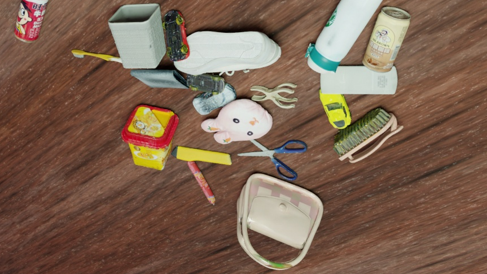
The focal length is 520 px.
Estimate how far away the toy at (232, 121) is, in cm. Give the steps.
Edge pixels: (201, 123), (272, 123)
Real size across the view ≈ 16.1 cm
Size in the image = 272 − 201 = 71 px
Distance from the camera = focal length × real size / size in the image = 520 × 16.1 / 71 = 117.9 cm
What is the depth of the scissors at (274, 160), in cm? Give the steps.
Edge pixels: (239, 153), (294, 180)
Real size across the view ≈ 14.4 cm
Size in the image = √((294 − 239)² + (180 − 153)²) = 61 px
Distance from the camera = focal length × real size / size in the image = 520 × 14.4 / 61 = 122.8 cm
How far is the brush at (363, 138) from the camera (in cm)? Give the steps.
Edge pixels: (337, 154), (395, 116)
Real size across the view ≈ 14.6 cm
Size in the image = √((395 − 337)² + (154 − 116)²) = 69 px
Distance from the camera = focal length × real size / size in the image = 520 × 14.6 / 69 = 110.0 cm
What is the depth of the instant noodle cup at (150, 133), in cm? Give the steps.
Edge pixels: (155, 106), (140, 165)
Real size across the view ≈ 14.5 cm
Size in the image = √((155 − 140)² + (165 − 106)²) = 61 px
Distance from the camera = focal length × real size / size in the image = 520 × 14.5 / 61 = 123.6 cm
